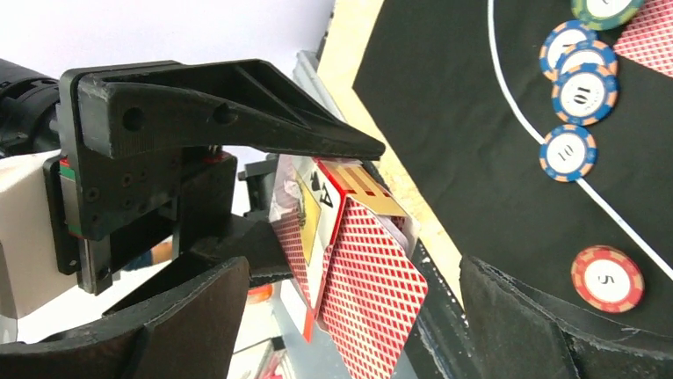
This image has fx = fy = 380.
Is the red-backed card seen at (669, 40) within a radius of 0.4 m around the gripper fingertips? Yes or no? Answer: yes
